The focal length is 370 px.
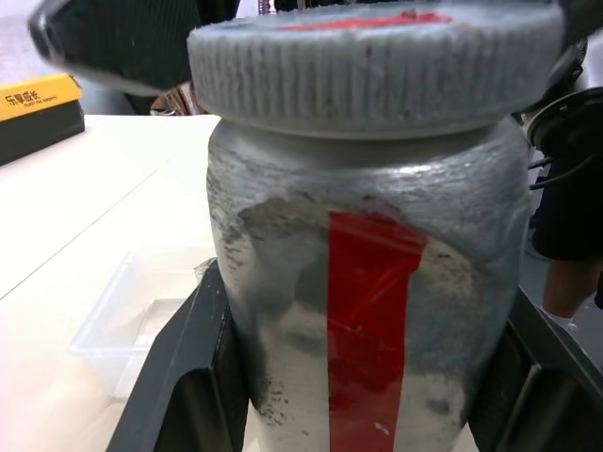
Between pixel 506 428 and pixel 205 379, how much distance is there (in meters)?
0.050

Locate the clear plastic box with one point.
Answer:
[133,314]

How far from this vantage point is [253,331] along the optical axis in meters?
0.062

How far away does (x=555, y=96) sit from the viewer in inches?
10.40

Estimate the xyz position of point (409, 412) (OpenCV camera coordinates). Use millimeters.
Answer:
(18, 32, 62)

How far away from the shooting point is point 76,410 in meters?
0.202

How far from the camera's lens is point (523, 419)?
60 millimetres

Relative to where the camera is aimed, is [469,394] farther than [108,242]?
No

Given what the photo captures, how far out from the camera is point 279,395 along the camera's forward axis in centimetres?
6.6

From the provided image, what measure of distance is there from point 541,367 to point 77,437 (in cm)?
22.2

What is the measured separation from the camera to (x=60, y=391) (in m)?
0.210

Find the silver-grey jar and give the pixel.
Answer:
(368, 311)

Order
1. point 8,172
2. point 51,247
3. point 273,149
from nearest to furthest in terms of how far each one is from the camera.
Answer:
1. point 273,149
2. point 51,247
3. point 8,172

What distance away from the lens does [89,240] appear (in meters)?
0.346

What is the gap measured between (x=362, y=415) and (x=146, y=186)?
434 millimetres

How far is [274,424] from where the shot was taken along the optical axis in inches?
2.82

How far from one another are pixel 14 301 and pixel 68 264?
4.9 cm

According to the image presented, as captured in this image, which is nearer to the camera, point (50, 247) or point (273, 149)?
point (273, 149)

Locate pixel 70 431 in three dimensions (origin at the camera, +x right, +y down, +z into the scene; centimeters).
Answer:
(-12.2, 10.8, 19.3)
